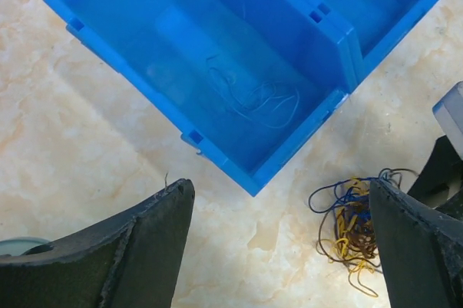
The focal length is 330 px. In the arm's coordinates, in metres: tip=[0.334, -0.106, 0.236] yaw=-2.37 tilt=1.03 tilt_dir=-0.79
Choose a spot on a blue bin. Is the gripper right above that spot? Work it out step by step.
Blue bin: at (246, 42)
Going straight down, the gripper lands at: (282, 195)
Offset right in the picture ≈ -0.042 m
Offset up in the picture ≈ 0.175 m
Picture right, in the arm's axes = (cos(yaw), sin(yaw)) = (cos(-2.37), sin(-2.37)) = (-0.717, -0.697)
Picture up, in the arm's axes = (-sin(yaw), cos(yaw)) = (0.697, -0.717)
Move = offset right · picture right + offset up · picture up = -0.042 · (-0.717, -0.697) + 0.175 · (0.697, -0.717) = (0.152, -0.096) m
Goal = tip + move = (0.334, -0.106) + (0.152, -0.096) = (0.486, -0.202) m
Length of the move = √(0.152² + (-0.096)²) = 0.180 m
Lined up (within 0.02 m)? 0.180 ≥ 0.02, so no
